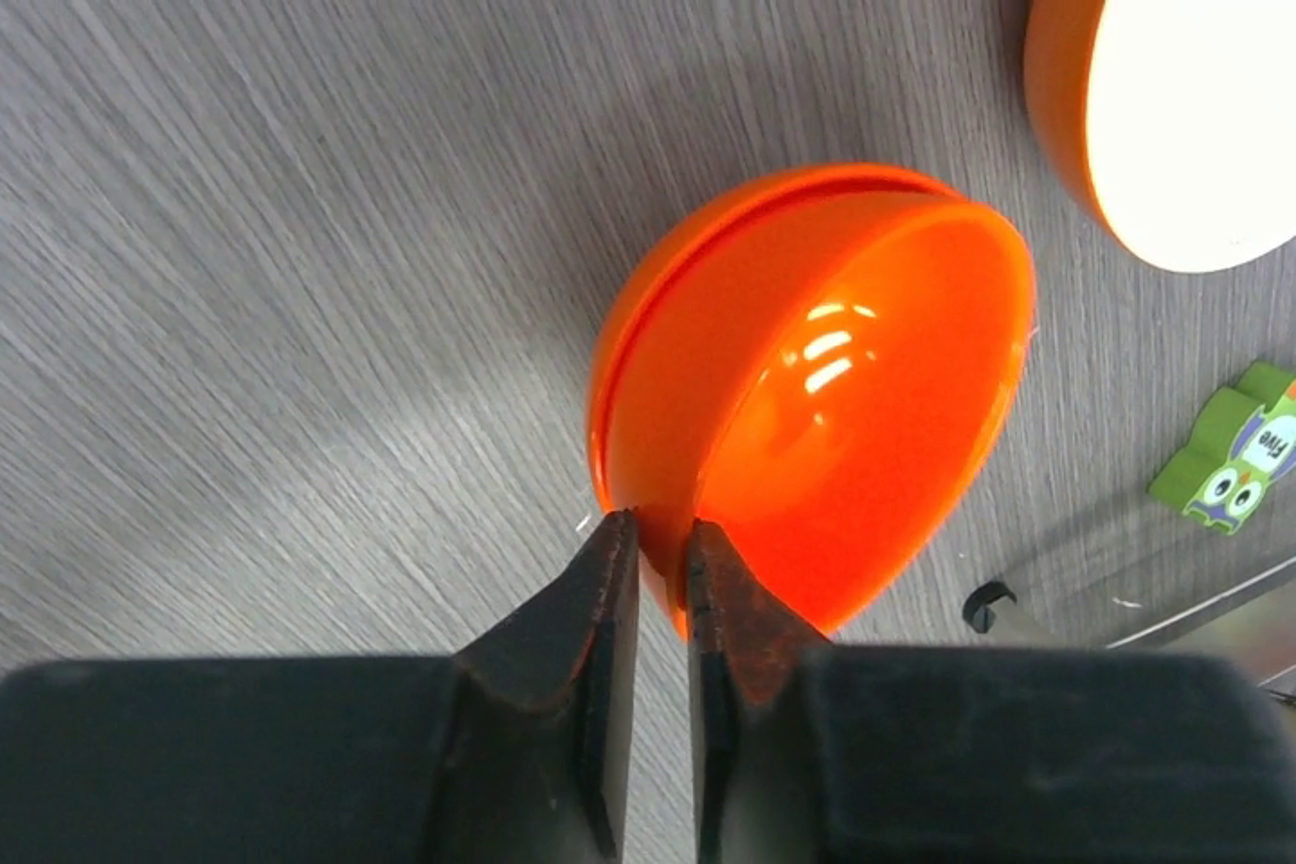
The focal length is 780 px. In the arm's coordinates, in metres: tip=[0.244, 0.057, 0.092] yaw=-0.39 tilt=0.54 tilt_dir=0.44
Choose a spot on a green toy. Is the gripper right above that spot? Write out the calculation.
Green toy: pixel (1251, 432)
Spot straight below the gripper: (552, 376)
Error right in the image ≈ 0.280 m
Error up in the image ≈ -0.059 m
Image right, in the arm's axes = (cos(yaw), sin(yaw)) = (cos(-0.39), sin(-0.39)) = (0.925, -0.380)
Image up, in the arm's axes = (-sin(yaw), cos(yaw)) = (0.380, 0.925)
Move = error right × image right + error up × image up = 0.280 × (0.925, -0.380) + (-0.059) × (0.380, 0.925) = (0.237, -0.161) m
Target = tip + move = (0.244, 0.057) + (0.237, -0.161) = (0.481, -0.104) m
Length of the move = √(0.237² + (-0.161)²) = 0.287 m
Lined up (within 0.02 m)? 0.287 ≥ 0.02, so no
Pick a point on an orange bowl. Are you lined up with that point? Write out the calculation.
Orange bowl: pixel (807, 364)
Spot straight below the gripper: (552, 376)
Error right in the image ≈ 0.056 m
Error up in the image ≈ 0.010 m
Image right, in the arm's axes = (cos(yaw), sin(yaw)) = (cos(-0.39), sin(-0.39)) = (0.925, -0.380)
Image up, in the arm's axes = (-sin(yaw), cos(yaw)) = (0.380, 0.925)
Move = error right × image right + error up × image up = 0.056 × (0.925, -0.380) + 0.010 × (0.380, 0.925) = (0.056, -0.012) m
Target = tip + move = (0.244, 0.057) + (0.056, -0.012) = (0.300, 0.045) m
Length of the move = √(0.056² + (-0.012)²) = 0.057 m
Lined up (within 0.02 m)? 0.057 ≥ 0.02, so no
